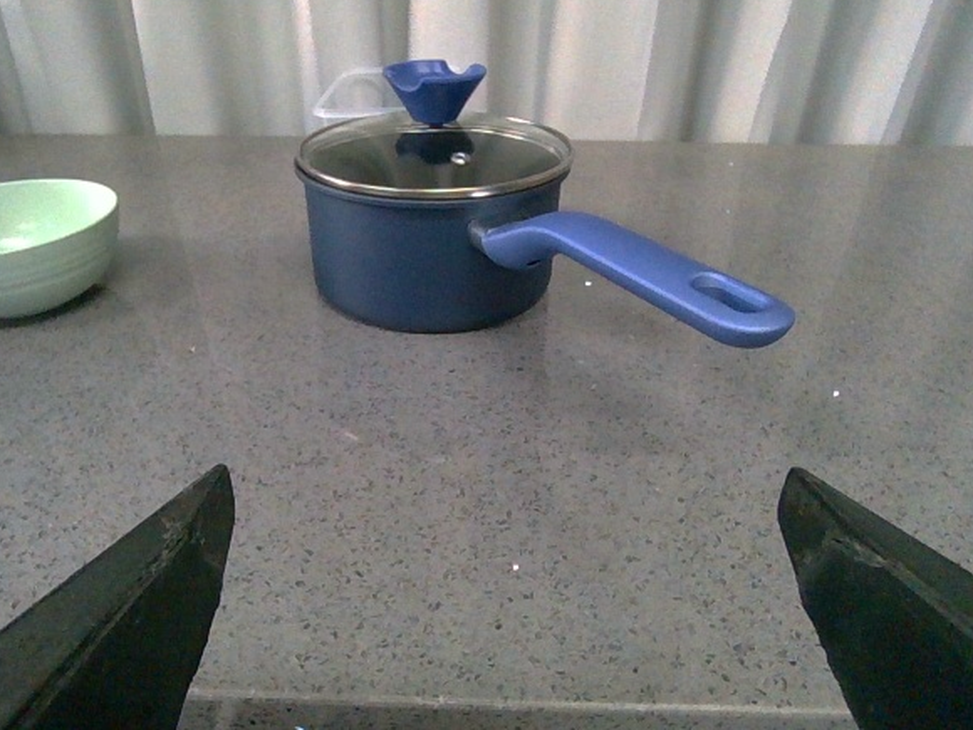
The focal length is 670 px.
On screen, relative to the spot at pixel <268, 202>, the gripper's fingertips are lower.
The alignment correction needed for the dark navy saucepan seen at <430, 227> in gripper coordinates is 1.3 cm left and 5.8 cm down.
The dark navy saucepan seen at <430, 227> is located 26.7 cm from the end effector's fingertips.
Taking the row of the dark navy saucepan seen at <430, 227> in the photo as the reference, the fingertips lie below it.
